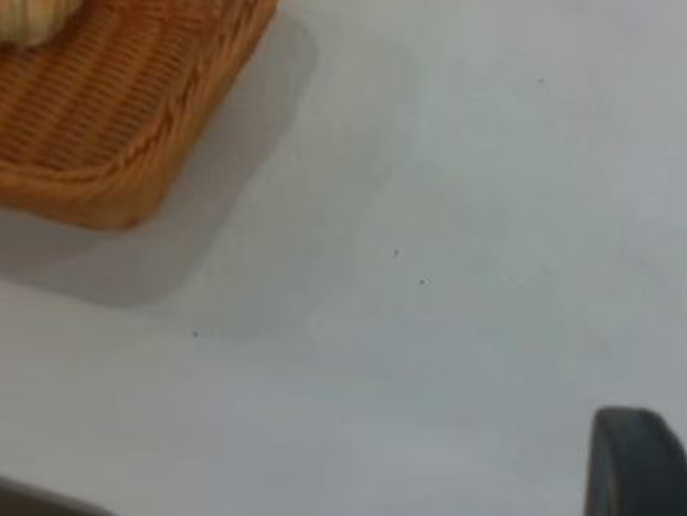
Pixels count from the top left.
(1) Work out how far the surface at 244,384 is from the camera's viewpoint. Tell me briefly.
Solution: Roughly 17.5 inches.
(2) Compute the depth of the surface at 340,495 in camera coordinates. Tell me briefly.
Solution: The depth is 16.6 inches.
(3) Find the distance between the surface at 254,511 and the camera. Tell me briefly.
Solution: Estimated at 16.5 inches.
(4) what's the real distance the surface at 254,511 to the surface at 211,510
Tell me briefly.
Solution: I'd say 0.7 inches.
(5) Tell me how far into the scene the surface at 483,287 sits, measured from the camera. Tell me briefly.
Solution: 18.5 inches or so.
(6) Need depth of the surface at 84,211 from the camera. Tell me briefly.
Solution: That's 16.7 inches.
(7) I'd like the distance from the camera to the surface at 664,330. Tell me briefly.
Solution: Approximately 18.1 inches.
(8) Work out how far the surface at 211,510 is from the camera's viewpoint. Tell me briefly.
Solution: I'd say 16.5 inches.
